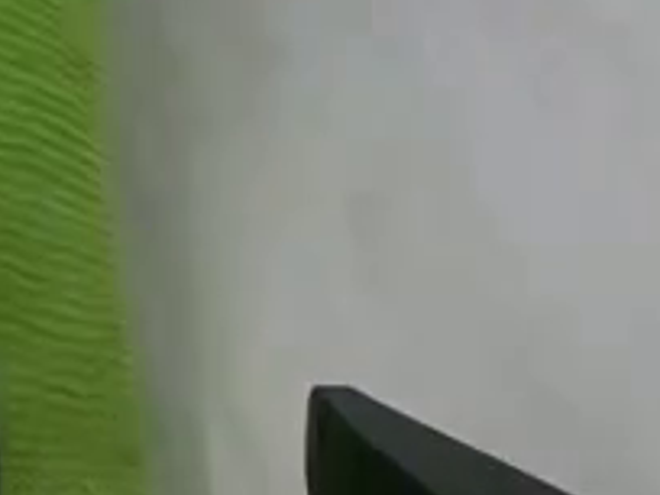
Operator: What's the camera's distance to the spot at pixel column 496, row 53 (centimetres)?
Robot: I'd estimate 17.2 cm.
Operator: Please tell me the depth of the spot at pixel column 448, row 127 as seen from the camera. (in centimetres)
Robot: About 16.8 cm.
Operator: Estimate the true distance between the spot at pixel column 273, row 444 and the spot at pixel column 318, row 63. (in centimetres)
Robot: About 6.2 cm.
